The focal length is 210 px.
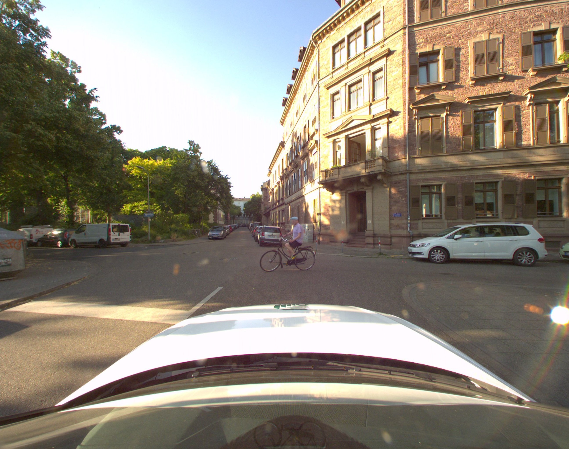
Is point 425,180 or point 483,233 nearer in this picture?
point 483,233

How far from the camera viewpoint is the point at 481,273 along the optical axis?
6626 mm

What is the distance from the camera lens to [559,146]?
10.9 m

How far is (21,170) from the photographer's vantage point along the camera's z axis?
60.4 feet

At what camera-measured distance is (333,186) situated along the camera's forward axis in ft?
53.1

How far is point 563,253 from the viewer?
27.9ft

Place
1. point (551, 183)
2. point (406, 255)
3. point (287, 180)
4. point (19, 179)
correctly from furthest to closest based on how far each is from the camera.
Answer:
point (287, 180)
point (19, 179)
point (551, 183)
point (406, 255)

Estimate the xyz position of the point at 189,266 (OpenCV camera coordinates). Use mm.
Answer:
(-3688, 1590, 7893)

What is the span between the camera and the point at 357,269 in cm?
713

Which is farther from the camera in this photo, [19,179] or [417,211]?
[19,179]

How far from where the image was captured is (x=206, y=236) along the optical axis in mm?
30237

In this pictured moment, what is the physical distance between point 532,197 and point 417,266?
9244 millimetres

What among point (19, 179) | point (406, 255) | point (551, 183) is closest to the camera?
point (406, 255)

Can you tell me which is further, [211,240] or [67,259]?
[211,240]

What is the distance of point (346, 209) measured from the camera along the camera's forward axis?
1543cm

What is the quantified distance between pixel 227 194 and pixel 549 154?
3227 centimetres

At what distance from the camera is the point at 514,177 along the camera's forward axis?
37.4ft

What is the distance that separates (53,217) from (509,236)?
4191cm

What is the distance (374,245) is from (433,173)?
5332 mm

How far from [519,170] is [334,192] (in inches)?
394

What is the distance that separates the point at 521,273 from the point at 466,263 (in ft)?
6.14

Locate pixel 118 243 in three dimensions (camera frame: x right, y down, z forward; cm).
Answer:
(-1359, 160, 1702)

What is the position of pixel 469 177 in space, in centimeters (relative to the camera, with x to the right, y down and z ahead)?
(1009, -255, 1188)
